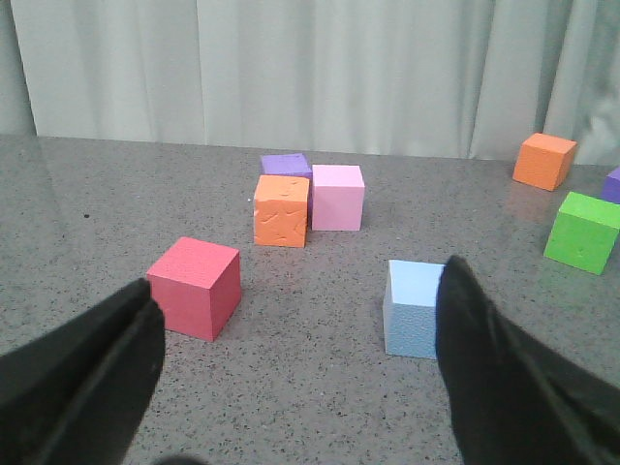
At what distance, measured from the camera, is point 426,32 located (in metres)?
0.703

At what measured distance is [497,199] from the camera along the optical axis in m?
0.672

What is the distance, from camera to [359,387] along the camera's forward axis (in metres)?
0.384

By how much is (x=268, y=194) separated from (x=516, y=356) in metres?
0.461

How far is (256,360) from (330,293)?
113 mm

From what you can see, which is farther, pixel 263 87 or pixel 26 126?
pixel 26 126

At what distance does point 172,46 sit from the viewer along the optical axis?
0.734 meters

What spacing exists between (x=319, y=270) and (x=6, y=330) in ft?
0.974

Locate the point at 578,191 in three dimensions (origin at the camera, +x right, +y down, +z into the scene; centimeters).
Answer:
(39.3, -2.9, 70.3)

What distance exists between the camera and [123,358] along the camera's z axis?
0.281 ft

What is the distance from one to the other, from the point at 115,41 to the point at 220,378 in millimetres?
578

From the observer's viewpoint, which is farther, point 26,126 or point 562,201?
point 26,126

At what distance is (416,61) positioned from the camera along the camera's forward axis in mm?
723

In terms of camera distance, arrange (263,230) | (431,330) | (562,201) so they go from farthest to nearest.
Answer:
(562,201), (263,230), (431,330)

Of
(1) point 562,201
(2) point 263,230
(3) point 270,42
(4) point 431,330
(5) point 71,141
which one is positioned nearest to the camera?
(4) point 431,330

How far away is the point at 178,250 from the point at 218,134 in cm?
40.2

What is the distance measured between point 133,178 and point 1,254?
0.208 m

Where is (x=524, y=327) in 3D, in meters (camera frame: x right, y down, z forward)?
(0.201, 0.110, 0.451)

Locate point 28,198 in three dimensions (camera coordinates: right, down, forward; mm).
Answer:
(-373, -17, 633)

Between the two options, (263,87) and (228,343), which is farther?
(263,87)

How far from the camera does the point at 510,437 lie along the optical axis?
81mm

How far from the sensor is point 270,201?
20.56 inches

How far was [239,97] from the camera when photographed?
0.765m
